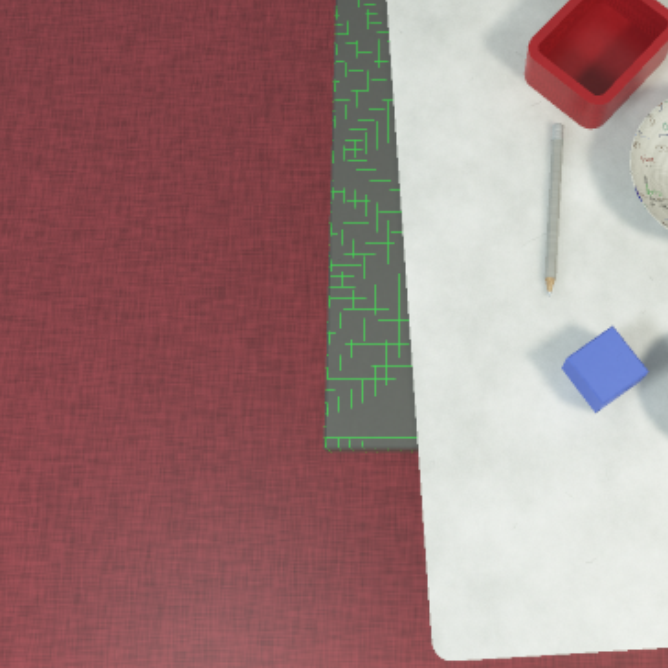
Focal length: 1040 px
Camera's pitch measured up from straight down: 14 degrees
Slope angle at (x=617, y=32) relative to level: 0 degrees
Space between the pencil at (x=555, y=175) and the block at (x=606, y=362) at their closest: 5 centimeters
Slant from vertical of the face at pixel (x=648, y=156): 44 degrees
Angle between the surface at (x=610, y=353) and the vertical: 90 degrees
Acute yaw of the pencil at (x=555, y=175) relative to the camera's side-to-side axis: 84 degrees
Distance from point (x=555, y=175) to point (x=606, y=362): 16 centimeters
